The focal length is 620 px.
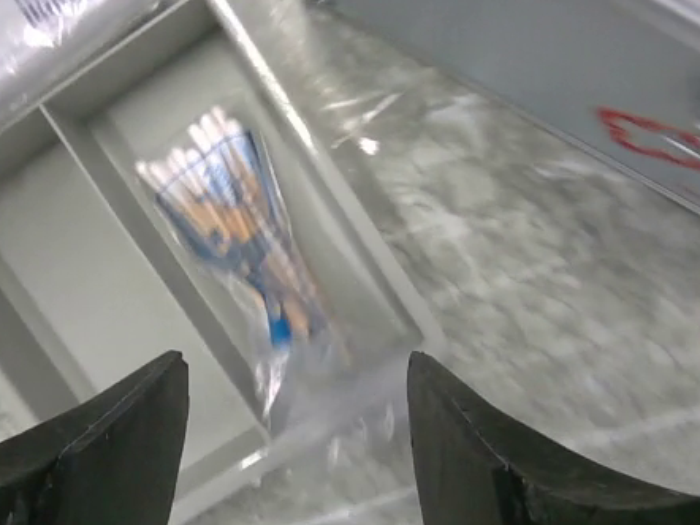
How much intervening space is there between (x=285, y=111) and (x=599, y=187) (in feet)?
0.416

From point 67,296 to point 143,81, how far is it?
90 millimetres

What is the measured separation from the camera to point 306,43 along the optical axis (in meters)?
0.240

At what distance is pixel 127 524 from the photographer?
0.328ft

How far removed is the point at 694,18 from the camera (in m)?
0.125

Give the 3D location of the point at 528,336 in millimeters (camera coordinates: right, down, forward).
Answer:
(71, 30, 252)

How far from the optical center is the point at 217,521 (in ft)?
0.828

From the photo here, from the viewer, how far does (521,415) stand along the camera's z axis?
0.835 feet

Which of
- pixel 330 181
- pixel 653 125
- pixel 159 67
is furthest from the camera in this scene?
pixel 159 67

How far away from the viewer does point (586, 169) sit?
0.816 ft

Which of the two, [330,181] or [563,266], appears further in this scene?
[563,266]

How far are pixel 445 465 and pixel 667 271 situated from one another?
190mm

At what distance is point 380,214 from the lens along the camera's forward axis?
0.246 metres

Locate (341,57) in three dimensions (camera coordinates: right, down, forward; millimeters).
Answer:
(-4, -78, 241)

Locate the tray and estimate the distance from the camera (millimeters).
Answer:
(60,264), 242 millimeters

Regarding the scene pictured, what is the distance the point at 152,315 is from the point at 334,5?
138 mm

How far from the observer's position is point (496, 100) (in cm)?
24.1
